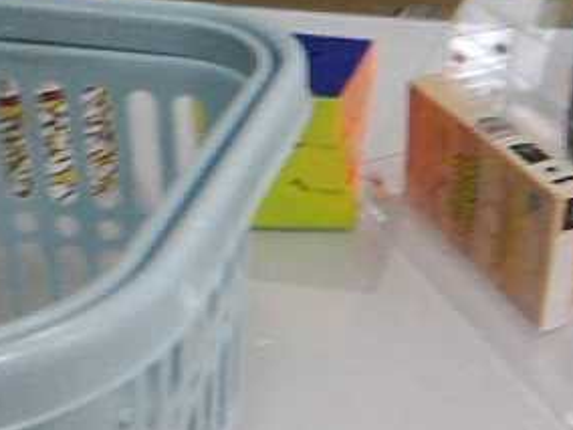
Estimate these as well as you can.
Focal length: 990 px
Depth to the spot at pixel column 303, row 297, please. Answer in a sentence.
The camera's distance to the spot at pixel column 303, row 297 comes out to 54.7 centimeters.

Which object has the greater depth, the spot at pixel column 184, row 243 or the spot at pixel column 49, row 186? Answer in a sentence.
Comparing the spot at pixel column 184, row 243 with the spot at pixel column 49, row 186, the object at greater depth is the spot at pixel column 49, row 186.

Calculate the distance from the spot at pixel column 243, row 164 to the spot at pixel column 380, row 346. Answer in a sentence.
As the crow flies, the spot at pixel column 243, row 164 to the spot at pixel column 380, row 346 is 23.7 centimeters.

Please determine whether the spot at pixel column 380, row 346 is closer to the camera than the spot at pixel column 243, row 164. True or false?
False.

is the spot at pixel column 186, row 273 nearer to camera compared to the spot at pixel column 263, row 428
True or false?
True.

